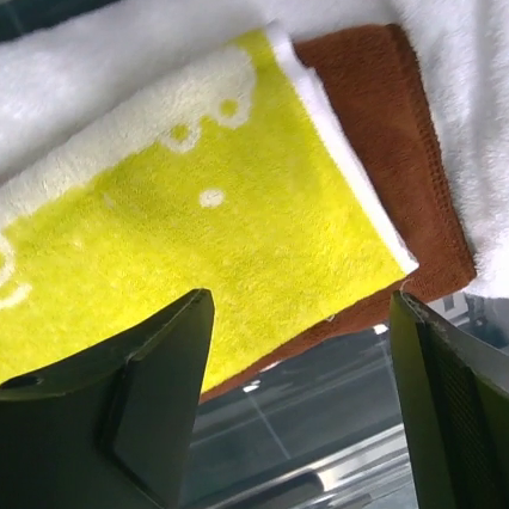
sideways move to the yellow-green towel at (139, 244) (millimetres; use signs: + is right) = -62
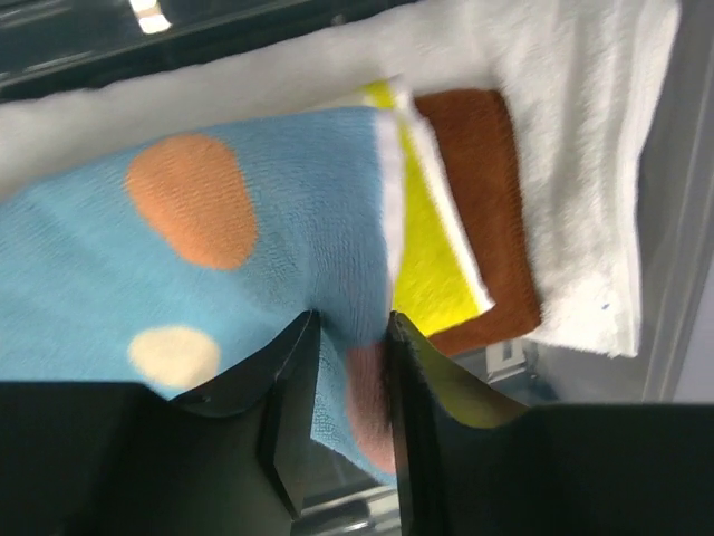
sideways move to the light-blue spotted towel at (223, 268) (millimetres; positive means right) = -47
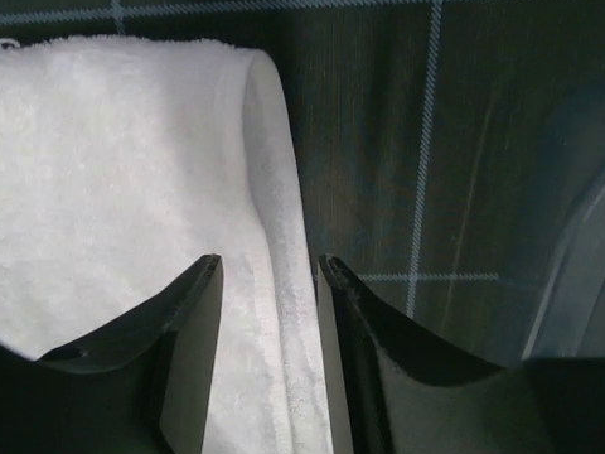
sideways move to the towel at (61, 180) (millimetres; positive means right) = -78
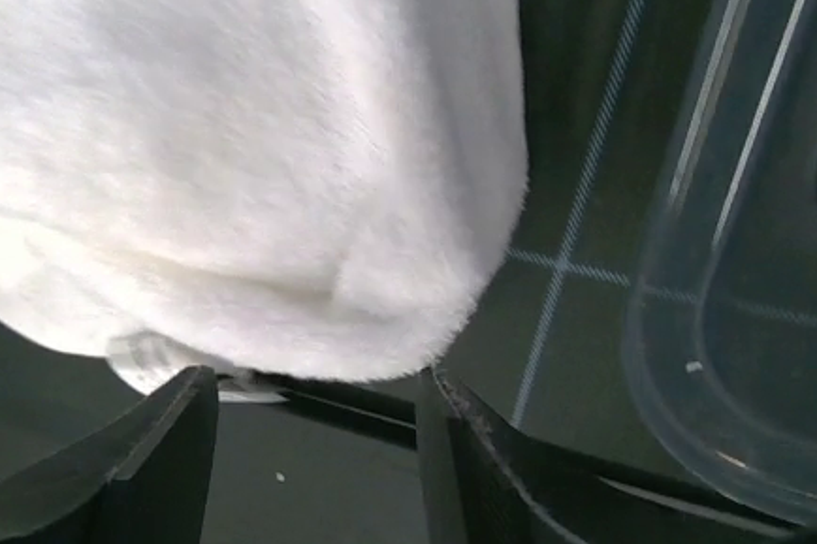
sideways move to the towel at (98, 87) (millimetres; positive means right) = -57
